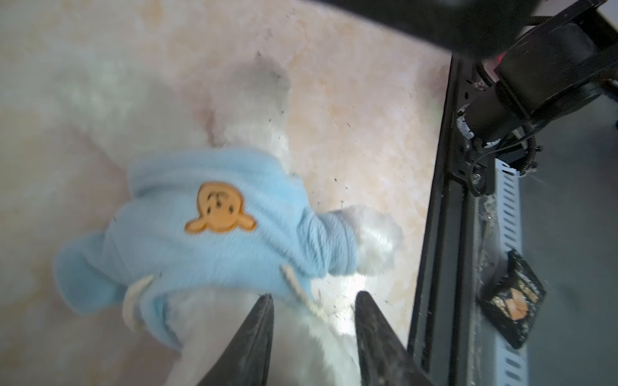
Q: depth of point (x=350, y=109)
A: roughly 0.306 meters
Q: I want to know how far point (x=105, y=206) is from the camera.
A: roughly 0.199 meters
Q: Based on this photo, what's the distance between point (x=532, y=46) and point (x=497, y=231)?
A: roughly 0.198 meters
